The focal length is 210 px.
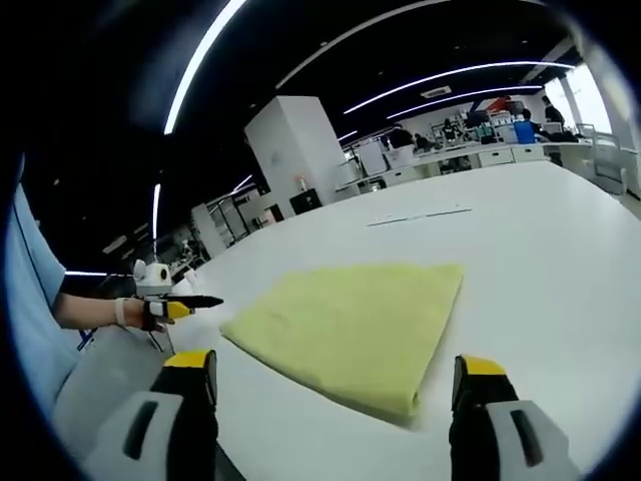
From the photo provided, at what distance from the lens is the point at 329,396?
6.37 inches

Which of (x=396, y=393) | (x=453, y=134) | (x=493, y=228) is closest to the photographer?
(x=396, y=393)

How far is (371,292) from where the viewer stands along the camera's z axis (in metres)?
0.28

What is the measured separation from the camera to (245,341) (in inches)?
11.42

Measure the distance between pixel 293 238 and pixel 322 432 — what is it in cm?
75.2

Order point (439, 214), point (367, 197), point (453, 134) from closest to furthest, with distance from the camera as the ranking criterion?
point (439, 214)
point (367, 197)
point (453, 134)

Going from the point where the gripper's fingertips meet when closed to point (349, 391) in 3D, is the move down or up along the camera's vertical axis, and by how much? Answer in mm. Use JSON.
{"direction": "down", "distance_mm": 61}

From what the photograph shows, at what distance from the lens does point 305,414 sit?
0.15 metres

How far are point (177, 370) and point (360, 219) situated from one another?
2.173 ft

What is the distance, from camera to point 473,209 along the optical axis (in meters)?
0.39

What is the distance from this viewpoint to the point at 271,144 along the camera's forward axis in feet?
9.40

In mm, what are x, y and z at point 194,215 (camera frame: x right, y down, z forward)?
(-4036, -1224, 5164)

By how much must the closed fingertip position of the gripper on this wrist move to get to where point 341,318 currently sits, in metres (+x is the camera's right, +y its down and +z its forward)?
(0.000, 0.021, 0.132)

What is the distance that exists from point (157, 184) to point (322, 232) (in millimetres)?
4368

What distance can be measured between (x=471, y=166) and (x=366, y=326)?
16.263ft

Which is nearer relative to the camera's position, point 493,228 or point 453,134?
point 493,228

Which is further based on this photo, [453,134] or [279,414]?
[453,134]

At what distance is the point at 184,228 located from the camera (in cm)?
519.3

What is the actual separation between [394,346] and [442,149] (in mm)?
5175

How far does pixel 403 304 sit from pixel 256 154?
12.077 ft

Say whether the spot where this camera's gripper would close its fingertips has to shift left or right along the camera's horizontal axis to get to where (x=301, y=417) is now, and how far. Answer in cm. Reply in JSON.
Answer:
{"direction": "left", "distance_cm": 3.8}

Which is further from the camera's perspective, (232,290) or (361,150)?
(361,150)

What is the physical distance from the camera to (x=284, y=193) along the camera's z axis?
3.20 m

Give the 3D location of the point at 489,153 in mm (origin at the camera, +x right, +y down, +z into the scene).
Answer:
(1577, -1046, 1500)

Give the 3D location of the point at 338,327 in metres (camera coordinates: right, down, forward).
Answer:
(0.007, 0.084, 0.246)

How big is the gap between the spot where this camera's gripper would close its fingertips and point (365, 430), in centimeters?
7.5

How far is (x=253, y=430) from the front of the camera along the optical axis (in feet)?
0.46
